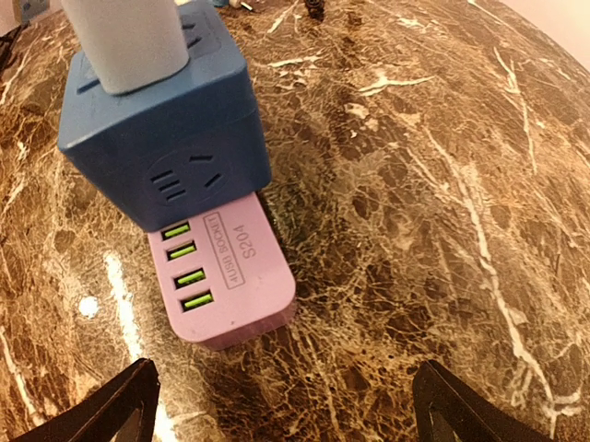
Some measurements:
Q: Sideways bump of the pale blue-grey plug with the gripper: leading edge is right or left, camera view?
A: left
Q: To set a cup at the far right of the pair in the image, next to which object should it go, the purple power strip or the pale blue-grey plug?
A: the purple power strip
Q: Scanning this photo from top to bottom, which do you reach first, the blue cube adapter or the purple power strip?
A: the blue cube adapter
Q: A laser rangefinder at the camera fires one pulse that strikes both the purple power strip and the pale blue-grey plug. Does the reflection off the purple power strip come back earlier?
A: no
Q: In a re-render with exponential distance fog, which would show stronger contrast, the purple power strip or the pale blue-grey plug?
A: the pale blue-grey plug
